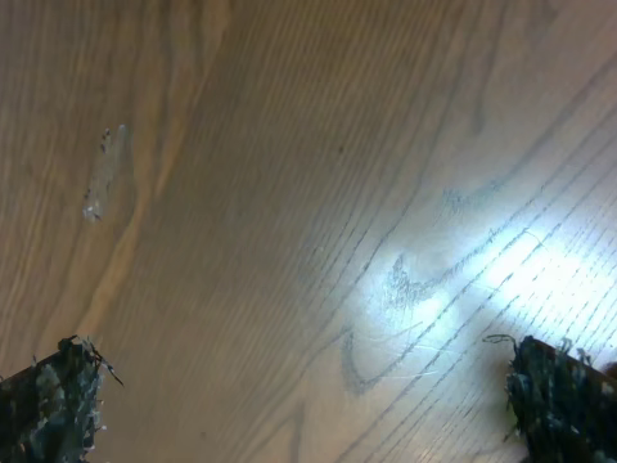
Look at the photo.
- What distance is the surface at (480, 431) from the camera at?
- Somewhere near 36.1 centimetres.
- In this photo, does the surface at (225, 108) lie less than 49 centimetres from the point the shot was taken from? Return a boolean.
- True
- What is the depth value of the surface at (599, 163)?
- The surface at (599, 163) sits about 28.1 centimetres away.
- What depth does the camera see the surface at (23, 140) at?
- Roughly 30.0 centimetres from the viewpoint.
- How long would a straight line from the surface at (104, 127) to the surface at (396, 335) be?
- approx 27.0 centimetres
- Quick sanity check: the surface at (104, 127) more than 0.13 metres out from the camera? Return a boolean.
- True
